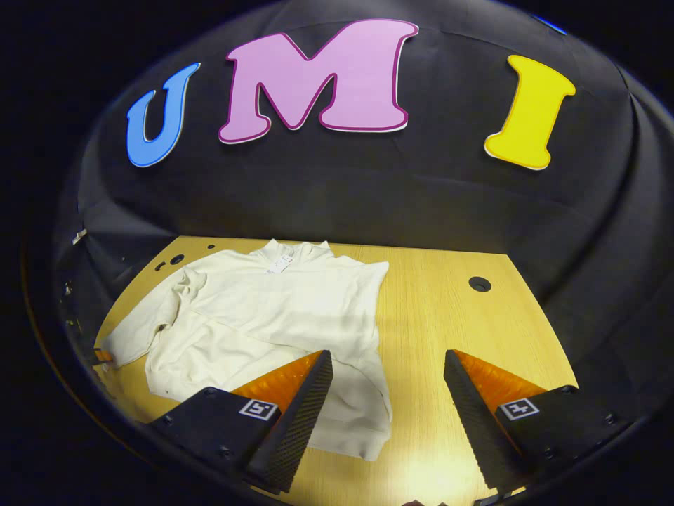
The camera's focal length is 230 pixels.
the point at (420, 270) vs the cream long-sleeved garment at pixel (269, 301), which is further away the point at (420, 270)
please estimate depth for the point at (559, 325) 41.0cm
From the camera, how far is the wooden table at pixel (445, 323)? 34.4cm
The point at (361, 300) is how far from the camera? 38.6cm
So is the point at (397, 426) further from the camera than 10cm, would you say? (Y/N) Y
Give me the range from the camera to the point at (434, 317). 36.1cm
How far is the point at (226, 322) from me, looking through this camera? 36.5cm
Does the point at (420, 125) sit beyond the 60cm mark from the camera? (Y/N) N
